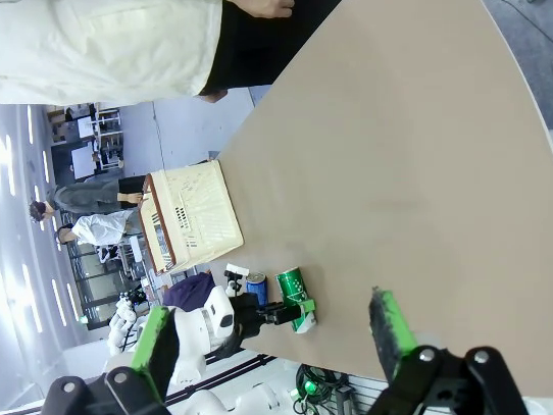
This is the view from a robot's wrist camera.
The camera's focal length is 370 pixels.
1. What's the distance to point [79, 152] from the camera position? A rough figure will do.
About 650 cm.
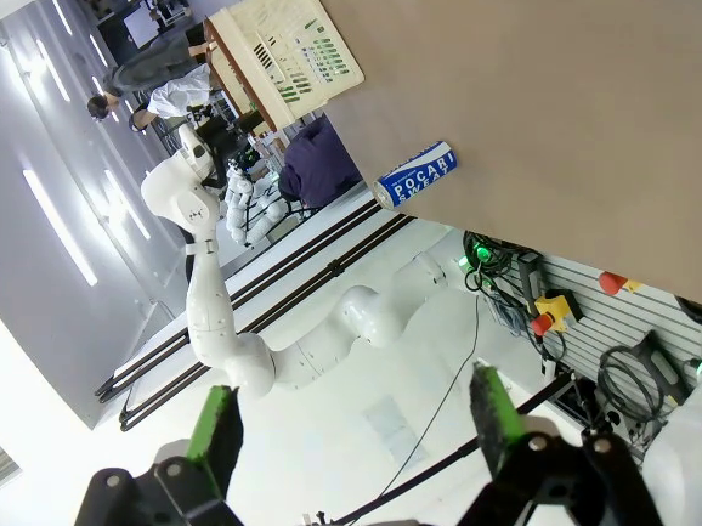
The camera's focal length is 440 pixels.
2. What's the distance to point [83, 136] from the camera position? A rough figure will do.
About 466 cm.
